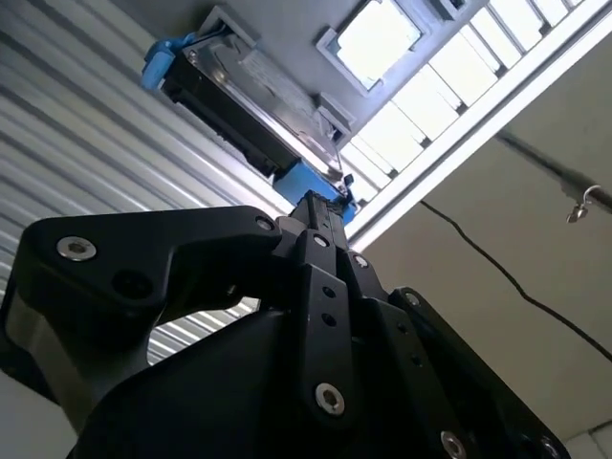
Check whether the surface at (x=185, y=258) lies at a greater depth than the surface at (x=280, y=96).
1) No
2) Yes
1) No
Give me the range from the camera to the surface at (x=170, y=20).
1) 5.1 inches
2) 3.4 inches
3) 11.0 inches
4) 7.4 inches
3) 11.0 inches
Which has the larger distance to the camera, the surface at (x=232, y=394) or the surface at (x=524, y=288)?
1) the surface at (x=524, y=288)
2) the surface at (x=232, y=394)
1) the surface at (x=524, y=288)
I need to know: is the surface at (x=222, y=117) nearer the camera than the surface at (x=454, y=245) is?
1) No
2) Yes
2) Yes
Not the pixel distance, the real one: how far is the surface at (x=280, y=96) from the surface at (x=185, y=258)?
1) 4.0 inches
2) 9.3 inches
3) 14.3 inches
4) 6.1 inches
4) 6.1 inches
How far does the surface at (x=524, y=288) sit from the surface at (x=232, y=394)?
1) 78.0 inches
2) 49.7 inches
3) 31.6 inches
2) 49.7 inches
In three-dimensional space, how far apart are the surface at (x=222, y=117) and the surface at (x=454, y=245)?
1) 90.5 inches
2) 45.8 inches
2) 45.8 inches
